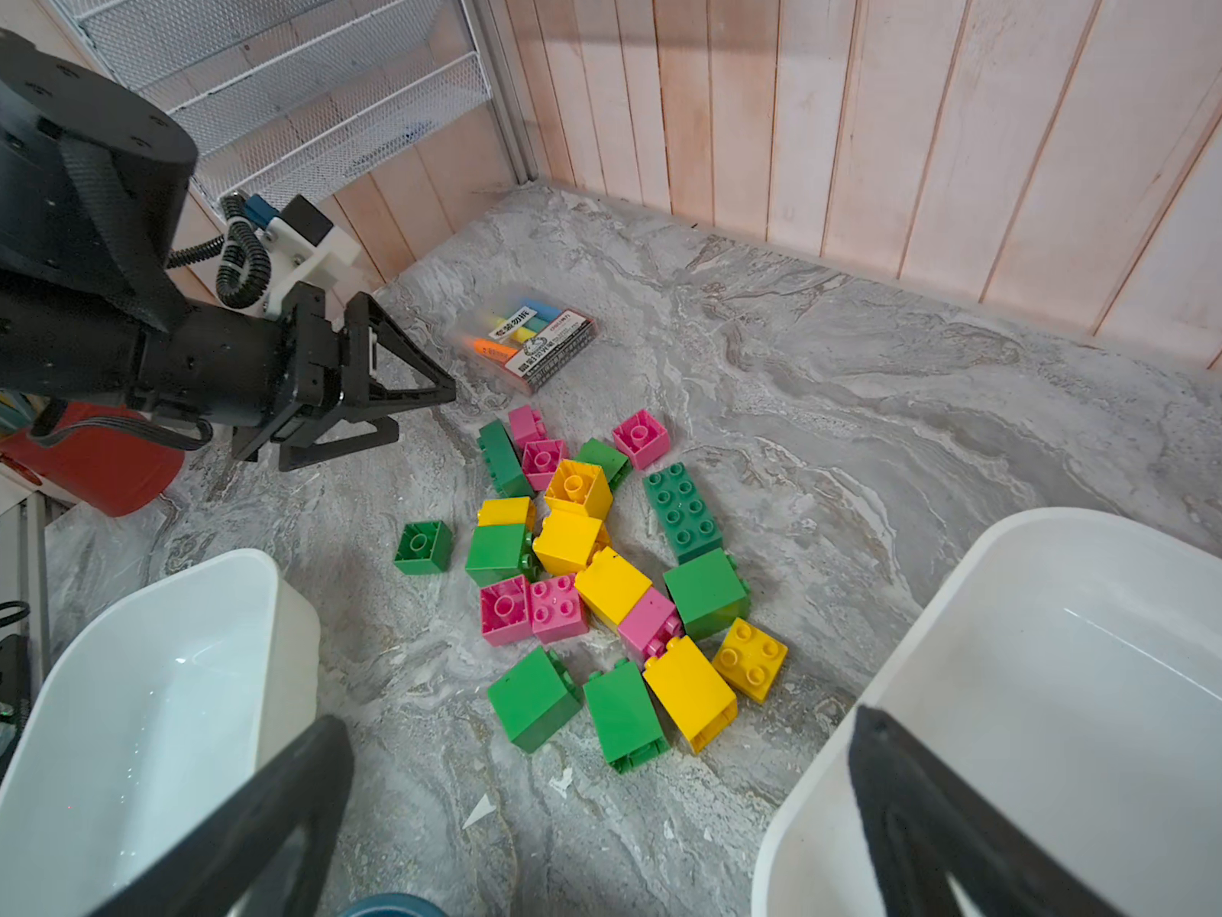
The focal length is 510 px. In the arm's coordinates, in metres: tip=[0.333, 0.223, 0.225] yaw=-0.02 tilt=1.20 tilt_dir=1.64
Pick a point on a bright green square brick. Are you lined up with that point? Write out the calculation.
Bright green square brick: pixel (709, 594)
Spot straight below the gripper: (694, 855)
Offset right in the image ≈ 0.026 m
Offset up in the image ≈ 0.110 m
Image right, in the arm's axes = (cos(yaw), sin(yaw)) = (cos(-0.02), sin(-0.02)) = (1.000, -0.020)
Image up, in the arm's axes = (-sin(yaw), cos(yaw)) = (0.020, 1.000)
Move = offset right × image right + offset up × image up = 0.026 × (1.000, -0.020) + 0.110 × (0.020, 1.000) = (0.028, 0.109) m
Target = tip + move = (0.333, 0.223) + (0.028, 0.109) = (0.361, 0.332) m
Length of the move = √(0.028² + 0.109²) = 0.113 m
Lined up (within 0.02 m)? 0.113 ≥ 0.02, so no
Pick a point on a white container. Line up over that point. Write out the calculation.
White container: pixel (179, 689)
Spot straight below the gripper: (694, 855)
Offset right in the image ≈ -0.361 m
Offset up in the image ≈ 0.103 m
Image right, in the arm's axes = (cos(yaw), sin(yaw)) = (cos(-0.02), sin(-0.02)) = (1.000, -0.020)
Image up, in the arm's axes = (-sin(yaw), cos(yaw)) = (0.020, 1.000)
Move = offset right × image right + offset up × image up = -0.361 × (1.000, -0.020) + 0.103 × (0.020, 1.000) = (-0.359, 0.110) m
Target = tip + move = (0.333, 0.223) + (-0.359, 0.110) = (-0.026, 0.333) m
Length of the move = √((-0.359)² + 0.110²) = 0.375 m
Lined up already (within 0.02 m)? 0.375 ≥ 0.02, so no
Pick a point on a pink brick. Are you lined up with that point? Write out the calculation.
Pink brick: pixel (505, 597)
Spot straight below the gripper: (694, 855)
Offset right in the image ≈ -0.104 m
Offset up in the image ≈ 0.129 m
Image right, in the arm's axes = (cos(yaw), sin(yaw)) = (cos(-0.02), sin(-0.02)) = (1.000, -0.020)
Image up, in the arm's axes = (-sin(yaw), cos(yaw)) = (0.020, 1.000)
Move = offset right × image right + offset up × image up = -0.104 × (1.000, -0.020) + 0.129 × (0.020, 1.000) = (-0.101, 0.131) m
Target = tip + move = (0.333, 0.223) + (-0.101, 0.131) = (0.232, 0.354) m
Length of the move = √((-0.101)² + 0.131²) = 0.165 m
Lined up (within 0.02 m)? 0.165 ≥ 0.02, so no
